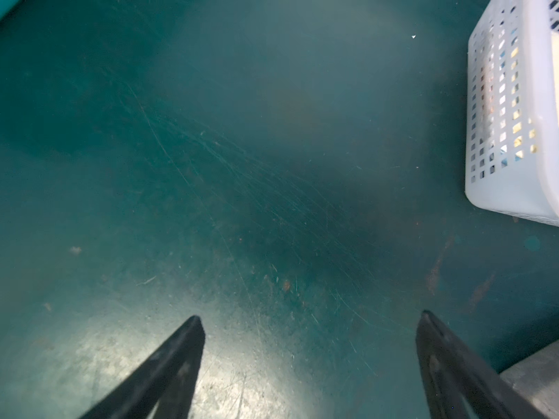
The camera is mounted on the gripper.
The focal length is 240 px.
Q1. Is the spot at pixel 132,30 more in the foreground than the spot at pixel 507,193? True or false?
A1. false

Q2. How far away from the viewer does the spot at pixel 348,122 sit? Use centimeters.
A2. 22.5 cm

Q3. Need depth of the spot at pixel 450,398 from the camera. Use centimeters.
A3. 7.4 cm

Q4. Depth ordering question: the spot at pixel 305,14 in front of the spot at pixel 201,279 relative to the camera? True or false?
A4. false

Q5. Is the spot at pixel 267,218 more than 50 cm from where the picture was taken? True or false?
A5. false

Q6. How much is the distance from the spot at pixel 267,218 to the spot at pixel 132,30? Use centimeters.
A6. 21.0 cm

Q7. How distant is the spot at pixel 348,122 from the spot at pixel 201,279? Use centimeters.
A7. 18.9 cm

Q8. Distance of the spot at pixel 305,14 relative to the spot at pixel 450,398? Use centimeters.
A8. 30.2 cm

